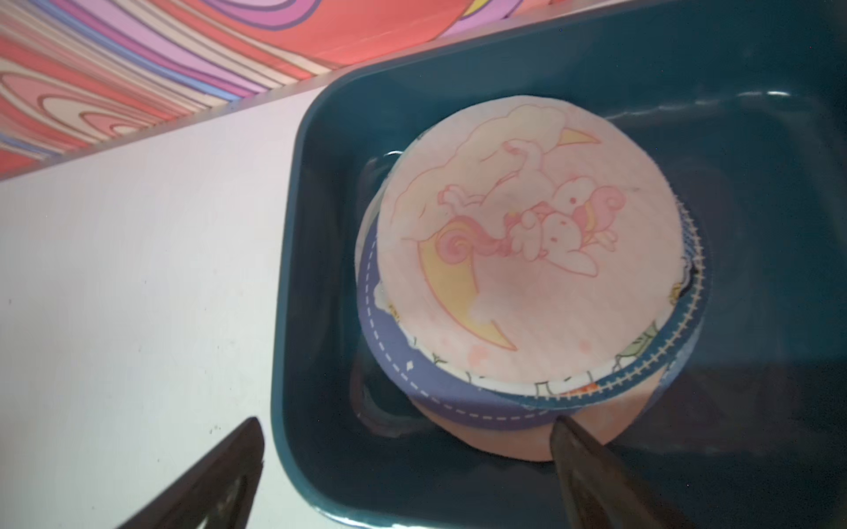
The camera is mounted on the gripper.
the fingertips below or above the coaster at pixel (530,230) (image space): Below.
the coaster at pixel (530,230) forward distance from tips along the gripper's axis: 11 cm.
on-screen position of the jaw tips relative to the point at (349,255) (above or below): Below.
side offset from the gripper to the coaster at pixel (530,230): Right by 7 cm.
